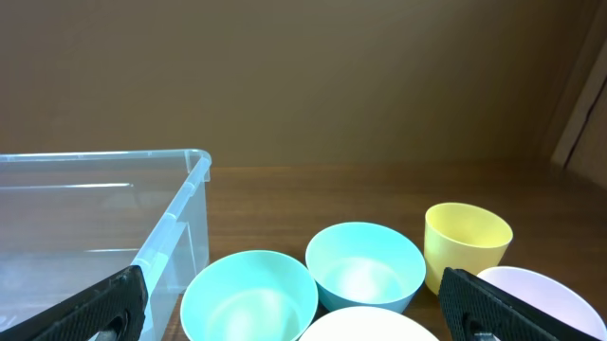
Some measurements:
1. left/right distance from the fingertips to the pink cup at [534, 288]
Right: 7.2 inches
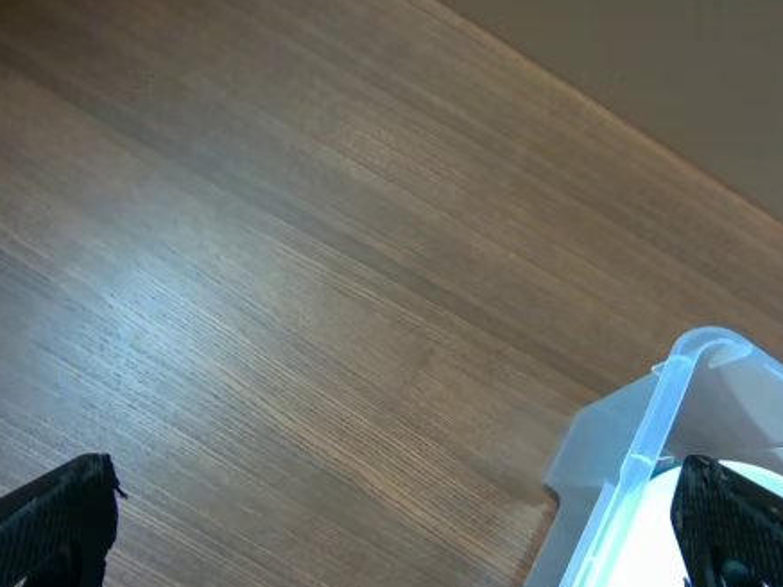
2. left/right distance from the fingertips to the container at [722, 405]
Right: 7.2 inches
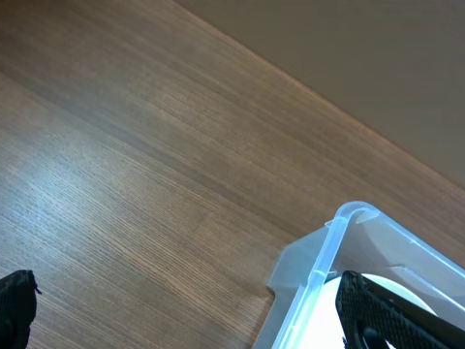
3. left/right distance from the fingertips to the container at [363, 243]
Right: 7.3 inches
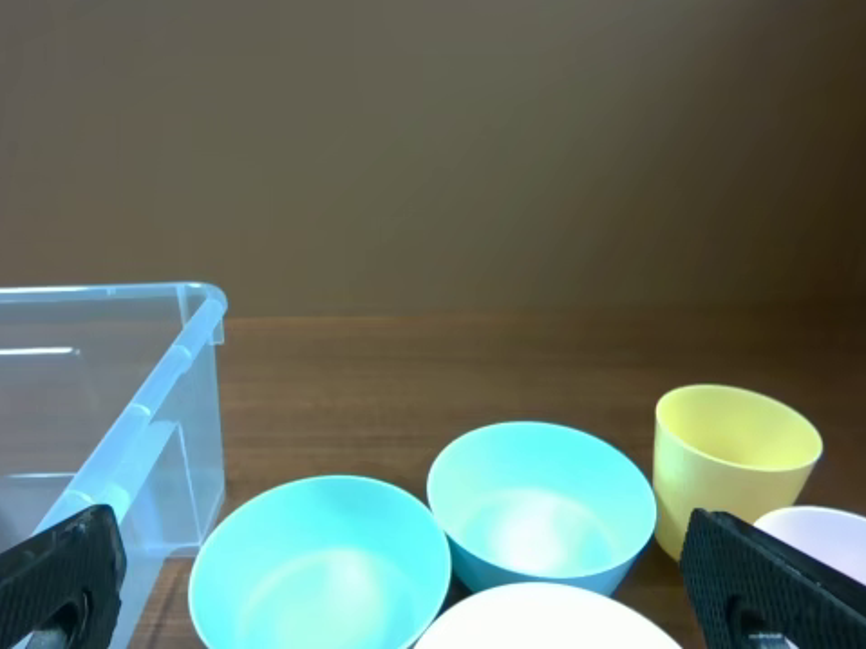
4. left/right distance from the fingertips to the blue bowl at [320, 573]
Left: 2.1 inches
